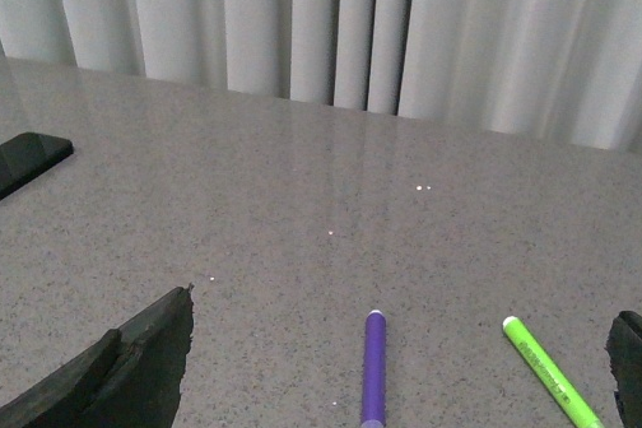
Report the distance the purple pen lies ahead of the fingertips along the gripper's heading. Measure in inches. A rough figure will do. -> 5
In the gripper's camera frame: up or down to point at the purple pen? -> down
